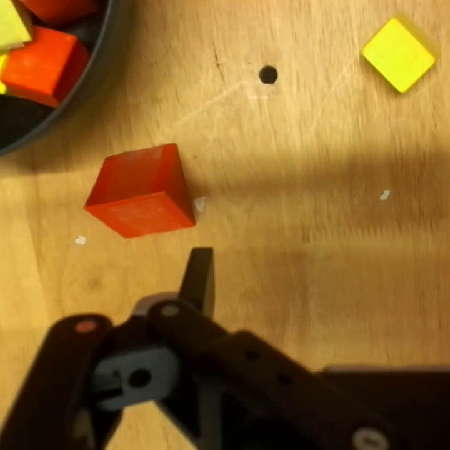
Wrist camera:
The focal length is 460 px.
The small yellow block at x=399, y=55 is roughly 1.1 inches across.
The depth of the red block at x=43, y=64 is 8.5 inches.
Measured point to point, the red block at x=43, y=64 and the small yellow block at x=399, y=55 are 6.5 inches apart.
